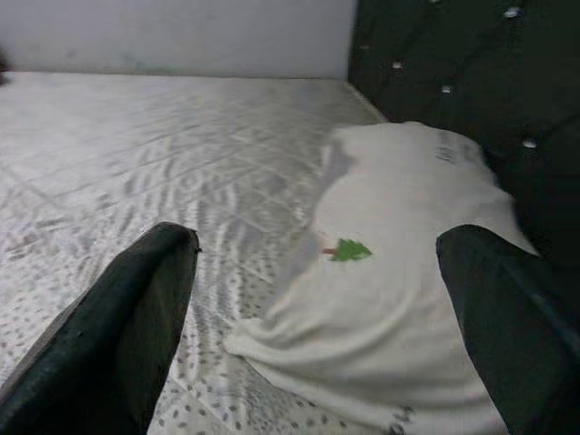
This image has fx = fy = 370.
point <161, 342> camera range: 0.079 m.
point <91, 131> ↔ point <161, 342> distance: 1.033 m.
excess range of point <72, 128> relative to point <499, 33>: 0.260 m.
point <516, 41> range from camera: 0.658 m.
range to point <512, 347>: 0.073 m.
